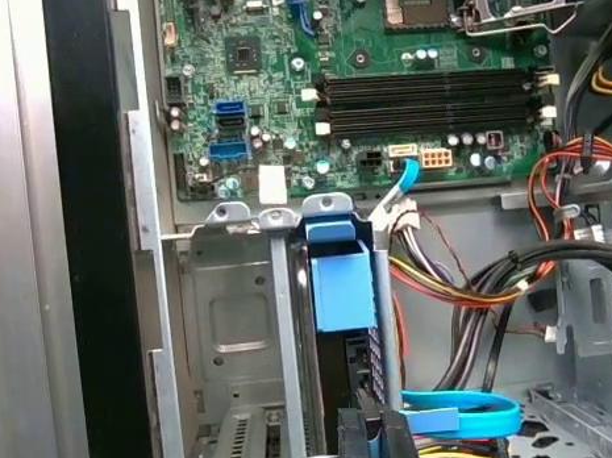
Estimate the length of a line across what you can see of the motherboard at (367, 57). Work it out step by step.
True span ≈ 25.1 cm
Endpoints: (162, 57), (549, 57)
Span in the image = 549 - 162 = 387 px
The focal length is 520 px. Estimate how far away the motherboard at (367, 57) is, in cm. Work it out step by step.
Depth = focal length × true span / span in the image = 520 × 25.1 / 387 = 33.7 cm
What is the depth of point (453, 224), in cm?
35.5
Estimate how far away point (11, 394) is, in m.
0.33
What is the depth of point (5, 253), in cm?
33.0
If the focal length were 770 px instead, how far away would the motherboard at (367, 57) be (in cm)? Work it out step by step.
Depth = focal length × true span / span in the image = 770 × 25.1 / 387 = 49.9 cm
